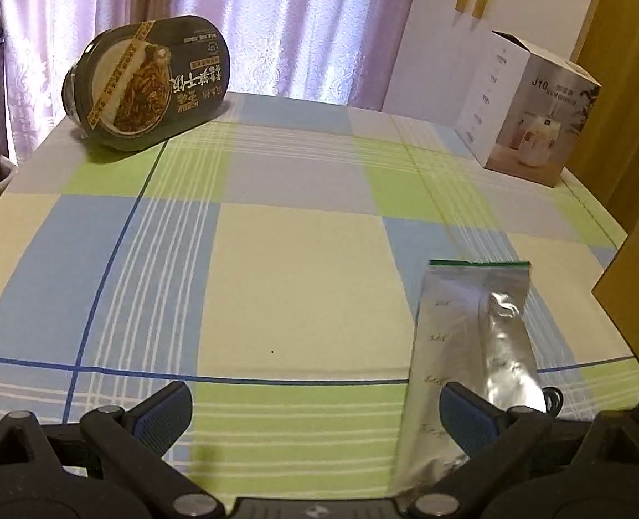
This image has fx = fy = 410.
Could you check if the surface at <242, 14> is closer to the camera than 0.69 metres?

nope

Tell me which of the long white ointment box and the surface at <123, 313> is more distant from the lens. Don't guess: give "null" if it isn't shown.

null

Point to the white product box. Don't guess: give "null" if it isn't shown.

<530, 117>

